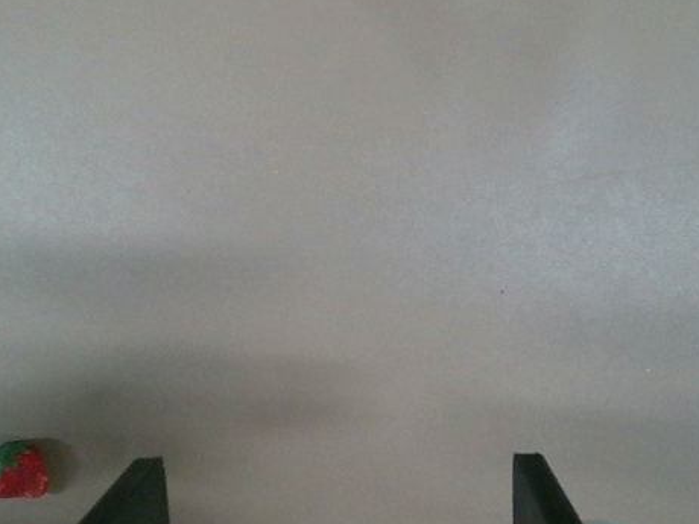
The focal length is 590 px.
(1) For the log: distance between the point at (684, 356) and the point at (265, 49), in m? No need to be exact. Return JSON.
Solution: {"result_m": 0.32}
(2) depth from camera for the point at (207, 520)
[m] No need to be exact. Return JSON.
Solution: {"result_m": 0.36}
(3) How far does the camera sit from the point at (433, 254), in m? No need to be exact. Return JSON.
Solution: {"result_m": 0.35}
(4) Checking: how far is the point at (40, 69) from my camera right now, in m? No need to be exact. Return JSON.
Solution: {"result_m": 0.35}
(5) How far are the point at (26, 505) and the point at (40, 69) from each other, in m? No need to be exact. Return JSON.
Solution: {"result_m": 0.26}
